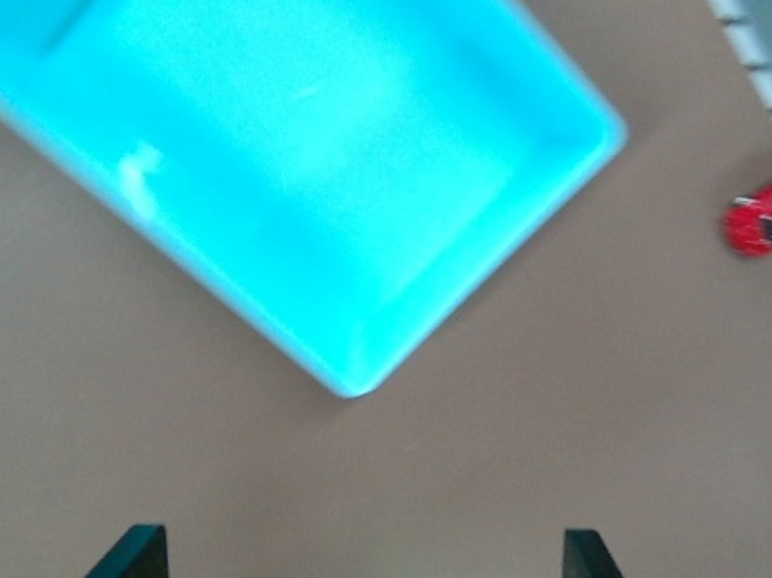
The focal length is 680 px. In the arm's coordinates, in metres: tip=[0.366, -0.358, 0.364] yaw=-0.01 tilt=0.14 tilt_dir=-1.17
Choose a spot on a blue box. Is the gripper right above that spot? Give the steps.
Blue box: pixel (282, 68)
Where the gripper would land: (370, 259)
Offset right in the image ≈ -0.058 m
Offset up in the image ≈ 0.140 m
Image right, in the arm's axes = (cos(yaw), sin(yaw)) = (cos(-0.01), sin(-0.01)) = (1.000, -0.010)
Image up, in the arm's axes = (-sin(yaw), cos(yaw)) = (0.010, 1.000)
Move = offset right × image right + offset up × image up = -0.058 × (1.000, -0.010) + 0.140 × (0.010, 1.000) = (-0.057, 0.141) m
Goal = tip + move = (0.366, -0.358) + (-0.057, 0.141) = (0.309, -0.217) m
Distance to move = √((-0.057)² + 0.141²) = 0.152 m
Lined up (within 0.02 m)? 0.152 ≥ 0.02, so no
